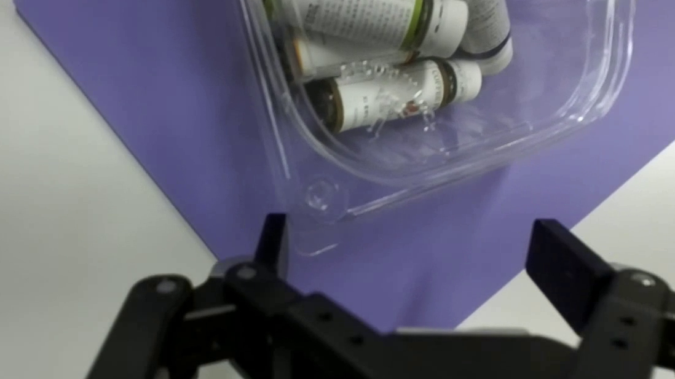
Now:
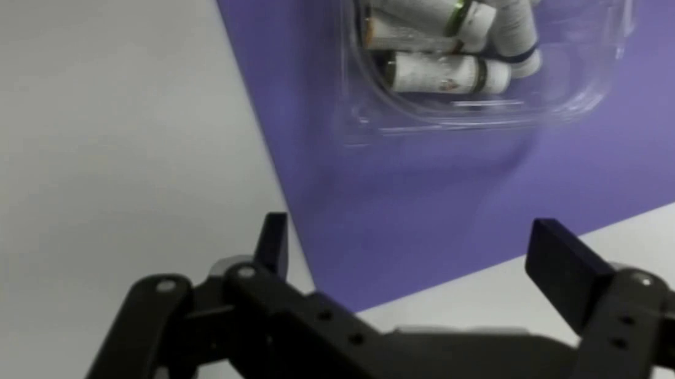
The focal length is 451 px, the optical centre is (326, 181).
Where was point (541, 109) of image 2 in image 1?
[513, 98]
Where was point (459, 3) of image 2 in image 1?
[418, 4]
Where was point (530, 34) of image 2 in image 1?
[504, 20]
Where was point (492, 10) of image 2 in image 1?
[462, 4]
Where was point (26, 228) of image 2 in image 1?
out of view
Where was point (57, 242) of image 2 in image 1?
out of view
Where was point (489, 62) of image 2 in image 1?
[456, 66]
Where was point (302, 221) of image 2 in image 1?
hidden
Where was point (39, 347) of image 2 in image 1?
out of view
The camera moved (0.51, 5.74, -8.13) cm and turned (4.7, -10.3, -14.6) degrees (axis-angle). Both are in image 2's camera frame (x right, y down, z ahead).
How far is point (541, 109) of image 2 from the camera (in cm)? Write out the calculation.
Same point in image 1: (513, 98)
Lens distortion: small
With the camera's turn undone = (513, 98) rotated by (-4.7, 10.3, 14.6) degrees = (626, 194)
Shift in x = 626 - 541 = 85 px
Pixels from centre = 626 - 326 = 300 px
Depth = (focal length * move right - pixels from centre * move ahead) / shift = (451 * 0.51 - 300 * (-8.13)) / 85 = (230.01 - (-2439)) / 85 = 2669.01 / 85 = 31.4 cm
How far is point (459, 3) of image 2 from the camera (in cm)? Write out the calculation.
Same point in image 1: (418, 4)
Lens distortion: small
With the camera's turn undone = (418, 4) rotated by (-4.7, 10.3, 14.6) degrees = (542, 76)
Shift in x = 542 - 459 = 83 px
Pixels from centre = 542 - 326 = 216 px
Depth = (focal length * move right - pixels from centre * move ahead) / shift = (451 * 0.51 - 216 * (-8.13)) / 83 = (230.01 - (-1756.08)) / 83 = 1986.09 / 83 = 23.9 cm
